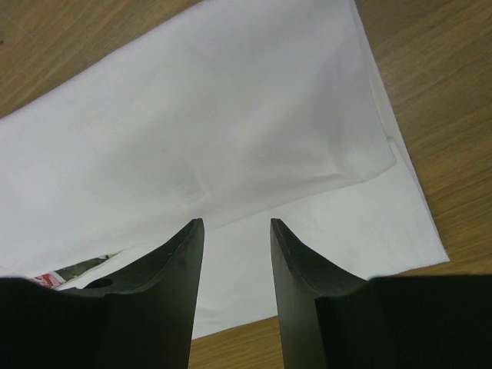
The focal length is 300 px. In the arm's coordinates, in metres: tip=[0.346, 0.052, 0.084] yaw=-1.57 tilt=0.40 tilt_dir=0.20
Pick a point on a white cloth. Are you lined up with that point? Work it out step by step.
White cloth: at (247, 108)
Where the gripper would land: (247, 167)
Gap right in the picture: about 0.001 m
Gap up in the picture: about 0.042 m
Picture right, in the arm's axes = (cos(yaw), sin(yaw)) = (cos(-1.57), sin(-1.57)) = (0.001, -1.000)
Picture up, in the arm's axes = (-sin(yaw), cos(yaw)) = (1.000, 0.001)
Move = gap right * picture right + gap up * picture up = 0.001 * (0.001, -1.000) + 0.042 * (1.000, 0.001) = (0.042, -0.001) m
Goal = tip + move = (0.346, 0.052) + (0.042, -0.001) = (0.388, 0.051) m
Length of the move = sqrt(0.042^2 + (-0.001)^2) = 0.042 m
Lined up (within 0.02 m)? 0.042 >= 0.02, so no
